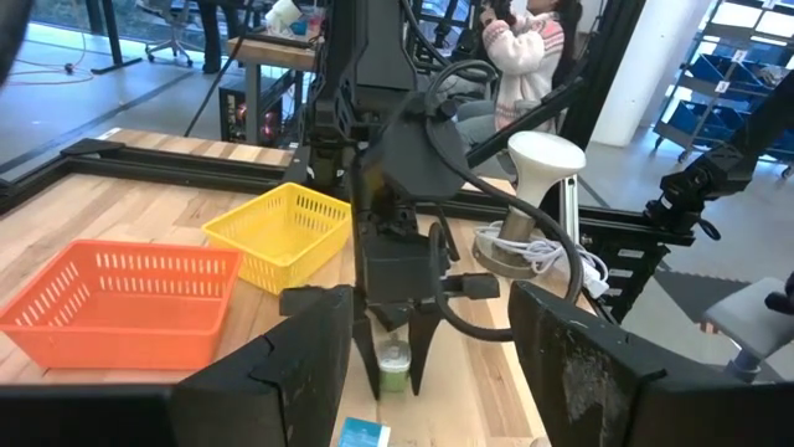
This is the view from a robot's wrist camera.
| forward end effector travel left to the orange basket located at column 122, row 304 | 24cm. |
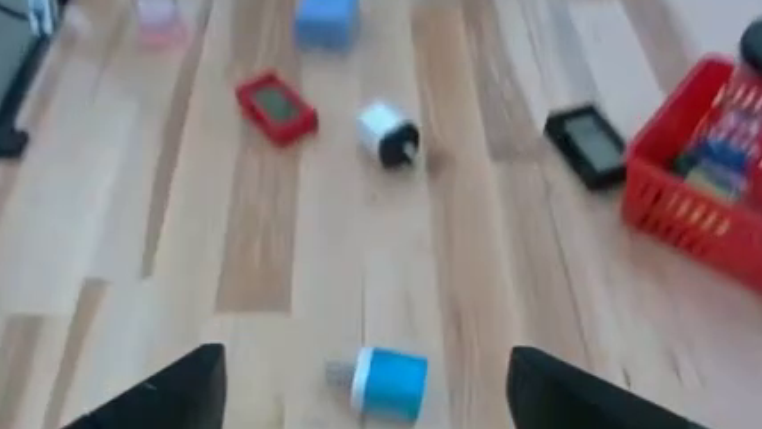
| forward end effector travel left to the small blue block located at column 326, row 20 | 40cm. |
